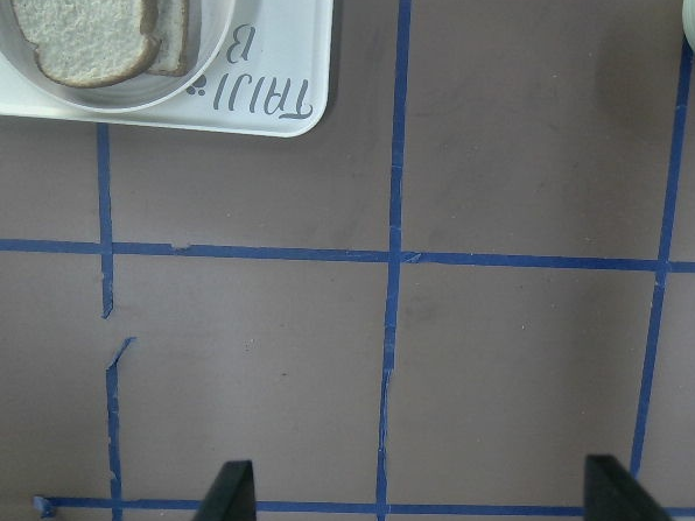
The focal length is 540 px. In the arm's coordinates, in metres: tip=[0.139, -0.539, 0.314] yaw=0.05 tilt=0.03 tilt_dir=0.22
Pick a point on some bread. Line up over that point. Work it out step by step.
Bread: at (83, 35)
Spot straight below the gripper: (378, 302)
Gap right in the picture ≈ -0.216 m
Gap up in the picture ≈ 0.212 m
Picture right, in the arm's axes = (cos(yaw), sin(yaw)) = (cos(0.05), sin(0.05)) = (0.999, 0.050)
Picture up, in the arm's axes = (-sin(yaw), cos(yaw)) = (-0.050, 0.999)
Move = gap right × picture right + gap up × picture up = -0.216 × (0.999, 0.050) + 0.212 × (-0.050, 0.999) = (-0.226, 0.201) m
Target = tip + move = (0.139, -0.539) + (-0.226, 0.201) = (-0.087, -0.338) m
Distance to move = √((-0.226)² + 0.201²) = 0.302 m
Lined up to begin with (within 0.02 m)? 0.302 ≥ 0.02, so no
